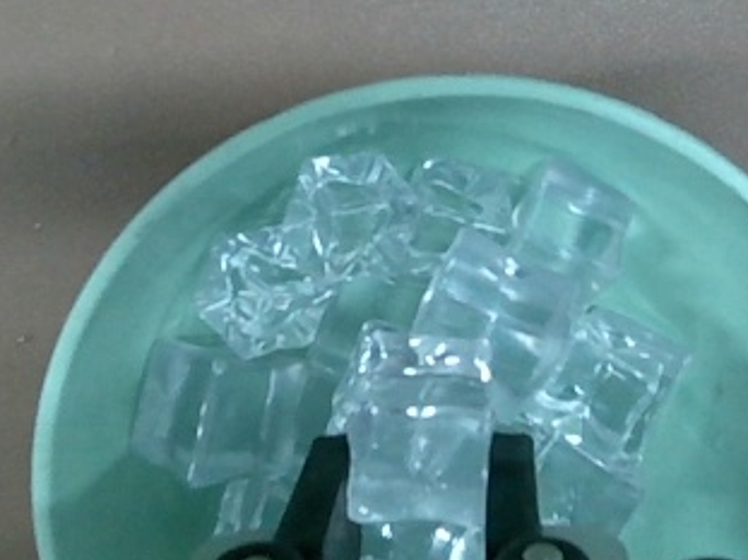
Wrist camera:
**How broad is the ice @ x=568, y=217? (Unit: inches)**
About 0.8 inches.

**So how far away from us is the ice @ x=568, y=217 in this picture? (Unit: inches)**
About 6.6 inches.

